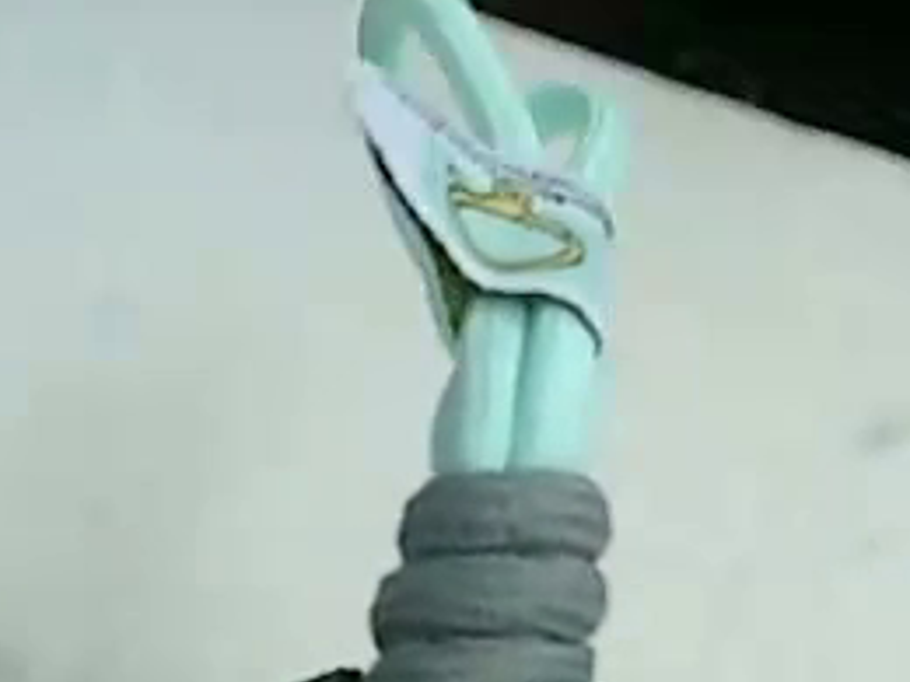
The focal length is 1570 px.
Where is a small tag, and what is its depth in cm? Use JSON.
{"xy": [495, 225], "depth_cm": 14.4}
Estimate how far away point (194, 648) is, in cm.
35.7
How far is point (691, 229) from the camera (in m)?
0.442
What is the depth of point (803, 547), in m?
0.381
